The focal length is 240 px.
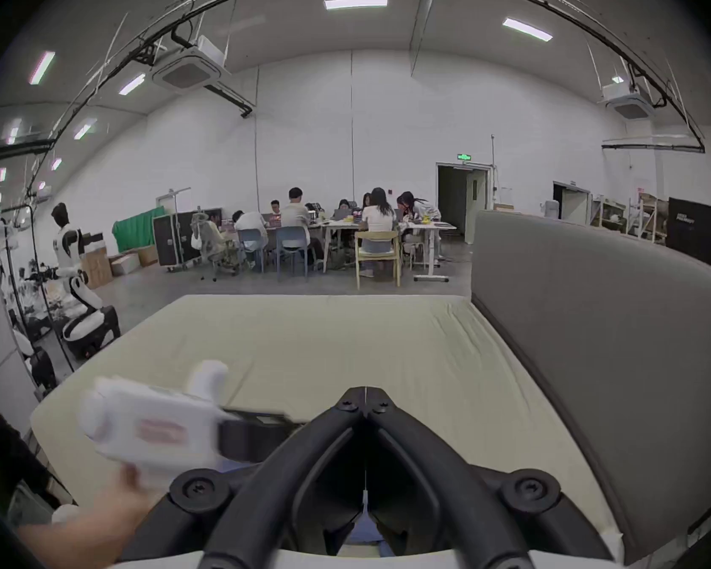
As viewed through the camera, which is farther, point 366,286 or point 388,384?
point 366,286

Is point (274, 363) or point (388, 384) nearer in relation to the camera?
point (388, 384)

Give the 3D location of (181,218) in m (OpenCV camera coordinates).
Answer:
(-3.907, -1.486, 4.412)

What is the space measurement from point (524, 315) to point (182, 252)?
5990 millimetres

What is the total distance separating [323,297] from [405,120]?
225.95 inches

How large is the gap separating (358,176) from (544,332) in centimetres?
581.3

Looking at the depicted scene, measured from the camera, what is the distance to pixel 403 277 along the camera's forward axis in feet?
11.454

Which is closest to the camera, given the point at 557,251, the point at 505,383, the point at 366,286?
the point at 557,251

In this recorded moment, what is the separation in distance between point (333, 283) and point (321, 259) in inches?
32.58

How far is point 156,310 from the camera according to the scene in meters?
2.533

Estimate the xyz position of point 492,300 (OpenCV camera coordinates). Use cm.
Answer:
(63.4, 7.1, 100.6)

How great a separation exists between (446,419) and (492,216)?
0.904m

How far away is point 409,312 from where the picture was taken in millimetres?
1167

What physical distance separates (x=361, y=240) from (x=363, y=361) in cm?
252.0

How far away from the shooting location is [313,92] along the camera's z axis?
496.3 centimetres

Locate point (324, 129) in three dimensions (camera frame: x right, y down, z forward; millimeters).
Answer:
(-822, -3910, 5303)

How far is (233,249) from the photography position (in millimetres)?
4001

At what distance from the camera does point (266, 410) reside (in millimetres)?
594

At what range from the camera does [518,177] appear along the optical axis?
5.208 meters

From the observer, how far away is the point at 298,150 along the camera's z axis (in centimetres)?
551.0

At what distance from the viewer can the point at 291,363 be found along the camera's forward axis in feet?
2.659

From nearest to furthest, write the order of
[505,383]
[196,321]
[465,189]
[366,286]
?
1. [505,383]
2. [196,321]
3. [366,286]
4. [465,189]

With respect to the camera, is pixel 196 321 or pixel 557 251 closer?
pixel 557 251
